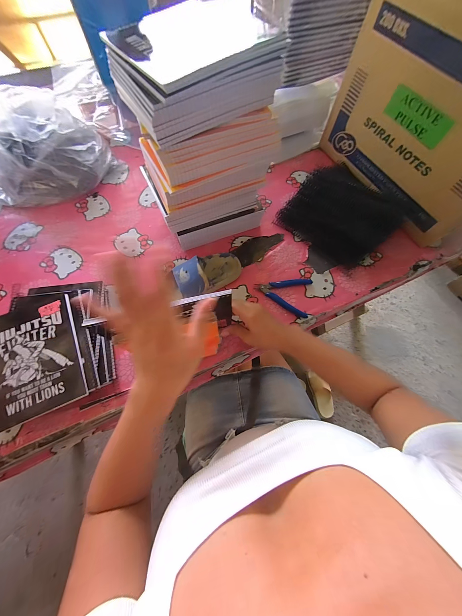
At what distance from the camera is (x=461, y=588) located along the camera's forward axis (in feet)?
0.383

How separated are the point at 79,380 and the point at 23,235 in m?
0.412

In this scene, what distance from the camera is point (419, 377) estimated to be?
4.029 ft

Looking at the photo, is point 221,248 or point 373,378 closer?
point 373,378

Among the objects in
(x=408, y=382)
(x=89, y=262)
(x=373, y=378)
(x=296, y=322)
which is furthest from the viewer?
(x=408, y=382)

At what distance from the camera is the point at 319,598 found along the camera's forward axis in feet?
0.438

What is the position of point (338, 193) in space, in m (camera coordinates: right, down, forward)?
(0.237, -0.254, 0.494)

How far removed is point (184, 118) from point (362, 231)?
15.58 inches

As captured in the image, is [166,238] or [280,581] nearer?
[280,581]

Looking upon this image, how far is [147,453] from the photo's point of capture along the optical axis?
0.257 meters

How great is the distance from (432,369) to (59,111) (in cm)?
186.6

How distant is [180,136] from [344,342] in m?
1.334

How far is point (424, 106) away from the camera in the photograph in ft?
1.378

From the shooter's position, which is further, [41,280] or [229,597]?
[41,280]

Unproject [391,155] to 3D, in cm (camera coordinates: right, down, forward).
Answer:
(36.2, -34.3, 50.3)

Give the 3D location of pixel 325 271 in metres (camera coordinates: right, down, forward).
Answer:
(0.212, -0.081, 0.500)

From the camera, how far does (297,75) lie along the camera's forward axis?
2.160ft

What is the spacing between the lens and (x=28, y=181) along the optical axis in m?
0.524

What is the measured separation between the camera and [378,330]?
1335 millimetres

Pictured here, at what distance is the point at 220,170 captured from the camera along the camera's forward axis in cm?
37.6

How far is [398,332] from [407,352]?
120mm

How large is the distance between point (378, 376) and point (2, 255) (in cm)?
80.1

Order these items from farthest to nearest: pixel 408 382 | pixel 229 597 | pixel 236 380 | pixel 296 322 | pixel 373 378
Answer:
1. pixel 408 382
2. pixel 236 380
3. pixel 296 322
4. pixel 373 378
5. pixel 229 597
